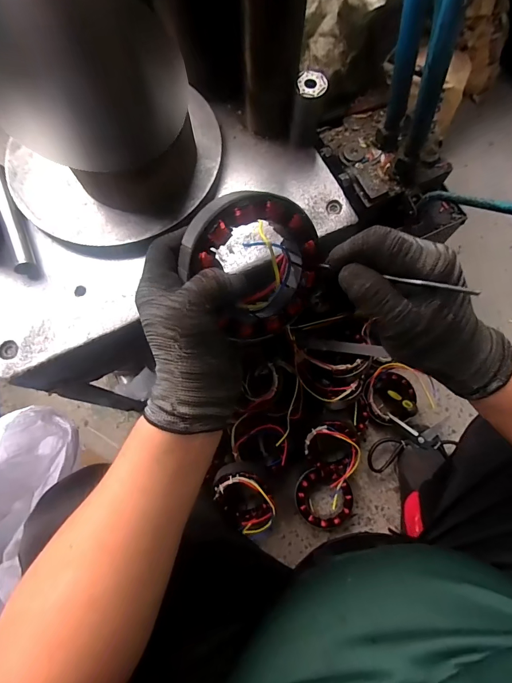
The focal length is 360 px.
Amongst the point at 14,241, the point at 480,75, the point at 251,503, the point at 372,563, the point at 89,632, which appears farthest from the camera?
the point at 480,75

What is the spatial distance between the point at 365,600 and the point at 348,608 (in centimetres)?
1.6

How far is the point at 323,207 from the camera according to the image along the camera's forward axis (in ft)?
1.484

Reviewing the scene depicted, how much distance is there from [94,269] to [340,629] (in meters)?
0.436

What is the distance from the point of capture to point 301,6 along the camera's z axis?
1.164 ft

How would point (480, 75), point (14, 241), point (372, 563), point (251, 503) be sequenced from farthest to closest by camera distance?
point (480, 75), point (251, 503), point (14, 241), point (372, 563)

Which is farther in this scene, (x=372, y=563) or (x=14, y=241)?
(x=14, y=241)

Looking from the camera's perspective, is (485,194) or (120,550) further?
(485,194)

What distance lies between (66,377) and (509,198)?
46.54 inches

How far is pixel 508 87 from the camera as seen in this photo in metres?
1.048

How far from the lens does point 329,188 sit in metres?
0.456

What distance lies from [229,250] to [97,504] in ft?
0.994

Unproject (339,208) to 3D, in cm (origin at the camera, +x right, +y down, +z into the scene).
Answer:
(10.5, -16.8, 45.3)

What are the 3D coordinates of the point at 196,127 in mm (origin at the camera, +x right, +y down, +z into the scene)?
(-75, -270, 453)

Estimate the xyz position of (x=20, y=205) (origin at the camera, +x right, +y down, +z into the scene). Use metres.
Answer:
(-0.281, -0.162, 0.428)

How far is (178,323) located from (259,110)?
35.7 centimetres

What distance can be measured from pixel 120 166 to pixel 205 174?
105mm

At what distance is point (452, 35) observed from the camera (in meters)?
0.381

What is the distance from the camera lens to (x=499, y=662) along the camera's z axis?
0.226 meters

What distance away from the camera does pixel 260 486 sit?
2.175 feet

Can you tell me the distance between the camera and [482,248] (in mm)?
934

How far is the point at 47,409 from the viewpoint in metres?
0.430

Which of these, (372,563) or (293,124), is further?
(293,124)
